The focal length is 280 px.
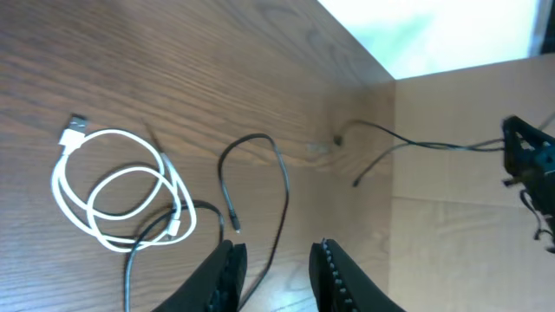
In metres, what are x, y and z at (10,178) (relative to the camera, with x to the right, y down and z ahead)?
(-0.212, 0.017, 0.220)

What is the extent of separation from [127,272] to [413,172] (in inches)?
34.77

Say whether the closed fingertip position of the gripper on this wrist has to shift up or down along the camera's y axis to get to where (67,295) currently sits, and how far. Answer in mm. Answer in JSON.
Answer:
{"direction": "down", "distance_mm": 90}

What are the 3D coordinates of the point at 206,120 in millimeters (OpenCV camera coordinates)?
(-94, -47, 365)

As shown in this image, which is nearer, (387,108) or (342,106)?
(342,106)

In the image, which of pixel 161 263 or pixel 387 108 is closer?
pixel 161 263

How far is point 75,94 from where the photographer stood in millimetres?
253

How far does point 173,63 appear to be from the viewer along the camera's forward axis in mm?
328

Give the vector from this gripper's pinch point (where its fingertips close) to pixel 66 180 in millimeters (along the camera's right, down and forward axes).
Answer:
(-188, -12, 152)

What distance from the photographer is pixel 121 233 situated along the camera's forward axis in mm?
284

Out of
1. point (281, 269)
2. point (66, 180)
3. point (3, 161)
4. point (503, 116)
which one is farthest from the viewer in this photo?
point (503, 116)

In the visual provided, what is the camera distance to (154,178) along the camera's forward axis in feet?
1.022

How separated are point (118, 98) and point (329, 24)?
494 mm

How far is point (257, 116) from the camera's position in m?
0.441

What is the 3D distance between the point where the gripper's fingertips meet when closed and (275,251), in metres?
0.398

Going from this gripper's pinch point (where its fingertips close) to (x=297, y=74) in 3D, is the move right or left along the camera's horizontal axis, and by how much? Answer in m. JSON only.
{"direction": "right", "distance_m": 0.033}

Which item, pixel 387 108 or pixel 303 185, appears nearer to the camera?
pixel 303 185

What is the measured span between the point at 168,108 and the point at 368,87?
0.618 metres

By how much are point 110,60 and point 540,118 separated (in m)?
0.984

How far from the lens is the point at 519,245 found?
2.481 feet

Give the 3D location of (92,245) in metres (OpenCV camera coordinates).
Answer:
(-0.177, 0.084, 0.263)

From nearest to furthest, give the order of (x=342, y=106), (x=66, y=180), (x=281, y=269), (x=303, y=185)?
(x=66, y=180) → (x=281, y=269) → (x=303, y=185) → (x=342, y=106)

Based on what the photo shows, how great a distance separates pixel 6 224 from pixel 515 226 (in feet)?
3.368

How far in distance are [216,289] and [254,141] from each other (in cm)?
37.6

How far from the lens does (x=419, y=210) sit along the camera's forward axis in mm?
914

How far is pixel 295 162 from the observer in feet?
1.700

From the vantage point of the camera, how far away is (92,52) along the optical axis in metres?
0.263
